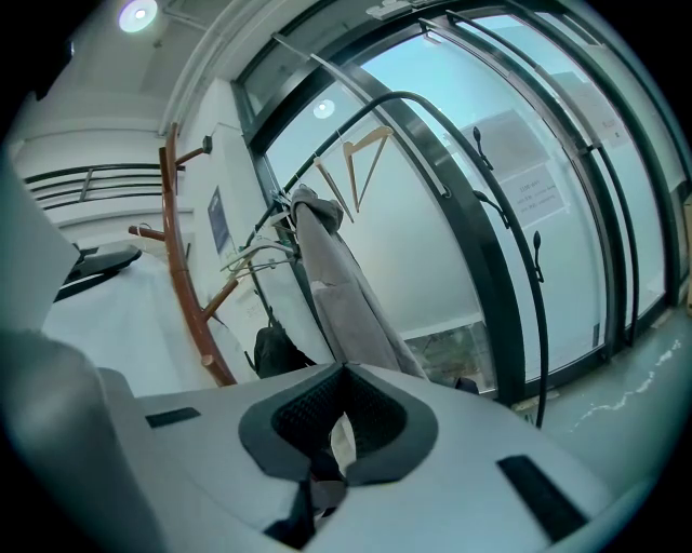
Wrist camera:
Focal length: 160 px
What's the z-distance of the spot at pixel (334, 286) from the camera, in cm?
27 centimeters
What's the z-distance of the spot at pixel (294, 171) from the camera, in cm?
104 centimeters
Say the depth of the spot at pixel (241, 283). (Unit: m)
0.94 meters
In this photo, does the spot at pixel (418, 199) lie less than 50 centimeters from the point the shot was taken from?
No
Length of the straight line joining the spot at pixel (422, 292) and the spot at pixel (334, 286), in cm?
63 centimeters
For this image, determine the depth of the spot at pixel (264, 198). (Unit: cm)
107 centimeters
